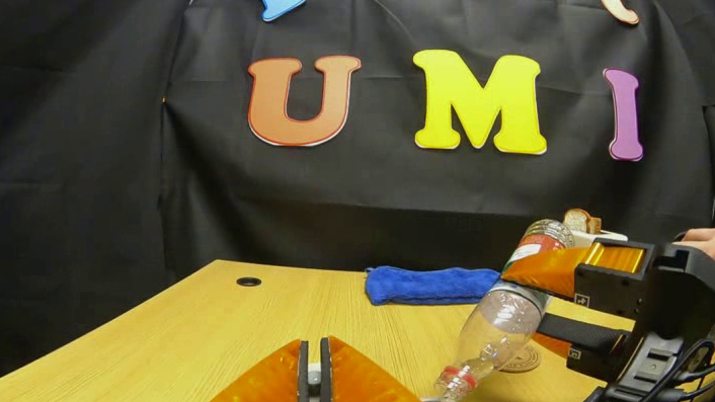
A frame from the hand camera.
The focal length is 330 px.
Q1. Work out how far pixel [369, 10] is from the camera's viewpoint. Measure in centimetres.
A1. 78.1 cm

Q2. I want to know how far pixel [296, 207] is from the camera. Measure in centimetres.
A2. 77.5 cm

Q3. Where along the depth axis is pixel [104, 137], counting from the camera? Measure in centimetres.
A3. 62.0 cm

